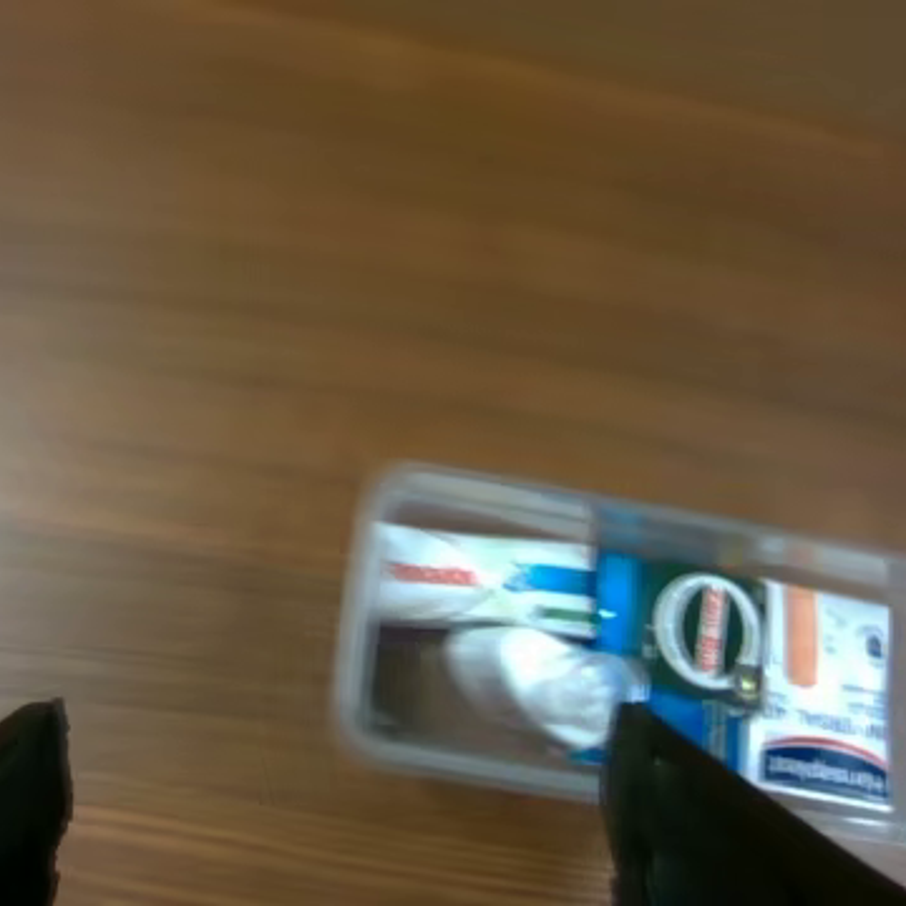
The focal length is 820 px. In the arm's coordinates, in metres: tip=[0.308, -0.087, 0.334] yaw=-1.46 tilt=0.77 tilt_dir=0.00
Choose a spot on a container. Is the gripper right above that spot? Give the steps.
Container: pixel (403, 715)
Spot straight below the gripper: (262, 717)
Gap right in the picture ≈ 0.076 m
Gap up in the picture ≈ 0.002 m
Picture right, in the arm's axes = (cos(yaw), sin(yaw)) = (cos(-1.46), sin(-1.46)) = (0.111, -0.994)
Picture up, in the arm's axes = (-sin(yaw), cos(yaw)) = (0.994, 0.111)
Move = gap right × picture right + gap up × picture up = 0.076 × (0.111, -0.994) + 0.002 × (0.994, 0.111) = (0.010, -0.075) m
Target = tip + move = (0.308, -0.087) + (0.010, -0.075) = (0.318, -0.162) m
Distance to move = √(0.010² + (-0.075)²) = 0.076 m
Lined up (within 0.02 m)? 0.076 ≥ 0.02, so no
